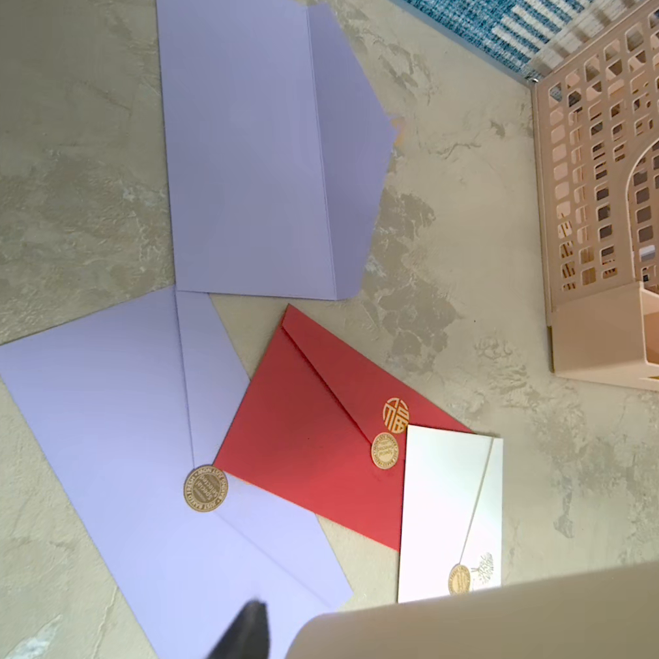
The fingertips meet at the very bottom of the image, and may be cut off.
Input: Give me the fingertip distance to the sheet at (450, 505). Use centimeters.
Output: 26.8
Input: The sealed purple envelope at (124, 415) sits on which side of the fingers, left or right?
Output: left
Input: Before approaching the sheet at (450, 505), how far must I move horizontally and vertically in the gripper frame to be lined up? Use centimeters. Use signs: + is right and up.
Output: [5.9, -15.8]
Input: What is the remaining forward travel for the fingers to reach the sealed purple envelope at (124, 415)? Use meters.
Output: 0.138
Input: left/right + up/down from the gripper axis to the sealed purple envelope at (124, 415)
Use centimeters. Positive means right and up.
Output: [-13.5, -3.6]
